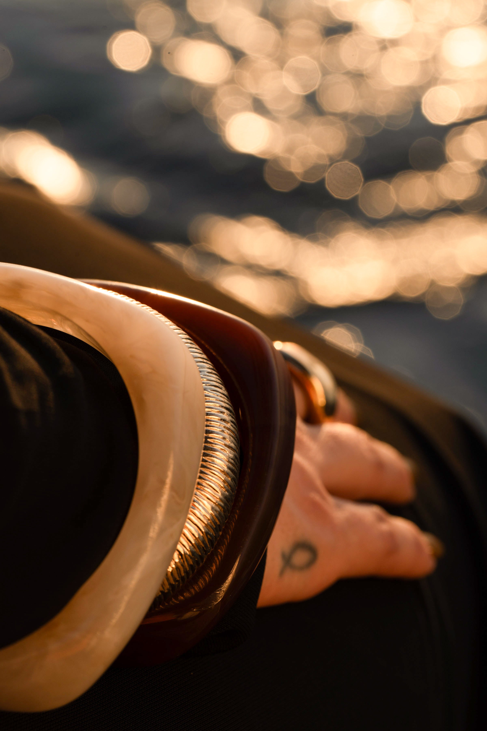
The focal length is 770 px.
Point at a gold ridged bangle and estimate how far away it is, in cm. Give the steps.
Pixel: (209, 474)
Edge pixels: (163, 604), (189, 336)
Apparent size = sqrt((189 - 163)**2 + (604 - 336)**2) = 269 px
Physical size ~ 6.3 cm
Distance from the camera = focal length * physical size / apparent size = 770 * 6.3 / 269 = 18.0 cm
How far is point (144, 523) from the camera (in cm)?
15.9
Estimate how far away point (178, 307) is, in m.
0.213
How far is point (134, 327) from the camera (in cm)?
17.4
